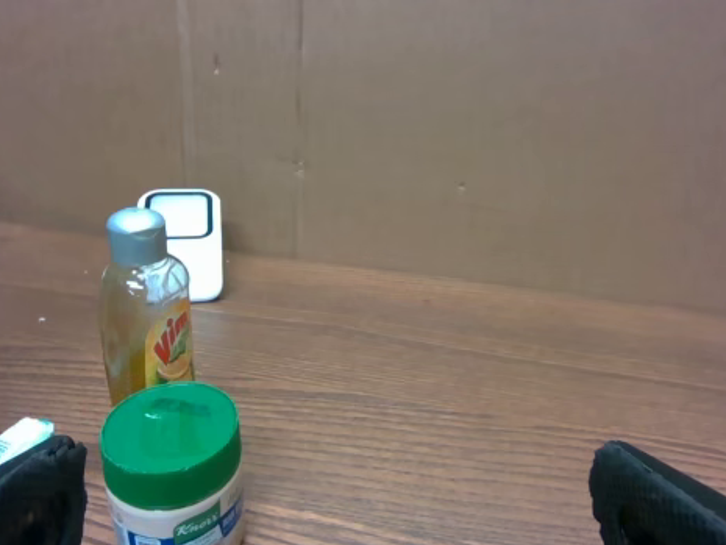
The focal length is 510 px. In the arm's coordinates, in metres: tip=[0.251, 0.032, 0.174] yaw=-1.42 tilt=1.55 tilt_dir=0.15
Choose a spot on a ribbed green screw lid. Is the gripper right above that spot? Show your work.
Ribbed green screw lid: at (172, 427)
Spot straight below the gripper: below the image
Gap right in the image ≈ -0.082 m
Gap up in the image ≈ 0.119 m
Image right, in the arm's axes = (cos(yaw), sin(yaw)) = (cos(-1.42), sin(-1.42)) = (0.150, -0.989)
Image up, in the arm's axes = (-sin(yaw), cos(yaw)) = (0.989, 0.150)
Move = gap right * image right + gap up * image up = -0.082 * (0.150, -0.989) + 0.119 * (0.989, 0.150) = (0.105, 0.099) m
New position = tip + move = (0.251, 0.032) + (0.105, 0.099) = (0.356, 0.131) m
Distance to move = sqrt(0.105^2 + 0.099^2) = 0.144 m
Lined up (within 0.02 m)? 0.144 >= 0.02, so no
